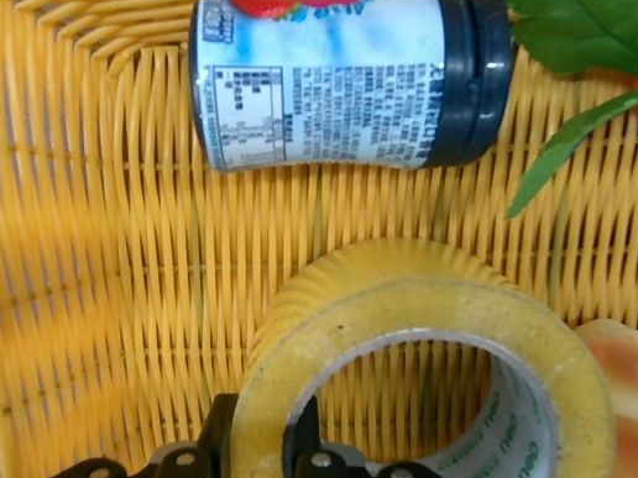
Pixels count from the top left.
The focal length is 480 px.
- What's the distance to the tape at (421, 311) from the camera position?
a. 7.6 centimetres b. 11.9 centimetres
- b.
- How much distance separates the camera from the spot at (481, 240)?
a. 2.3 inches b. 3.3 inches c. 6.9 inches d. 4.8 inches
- c.
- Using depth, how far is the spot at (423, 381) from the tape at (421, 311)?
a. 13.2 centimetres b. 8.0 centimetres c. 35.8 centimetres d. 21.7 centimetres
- b.
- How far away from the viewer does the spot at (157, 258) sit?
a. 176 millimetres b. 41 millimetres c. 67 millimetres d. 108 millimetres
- a.
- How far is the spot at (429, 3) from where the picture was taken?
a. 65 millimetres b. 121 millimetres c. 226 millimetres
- b.
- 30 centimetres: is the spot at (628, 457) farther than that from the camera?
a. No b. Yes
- a.
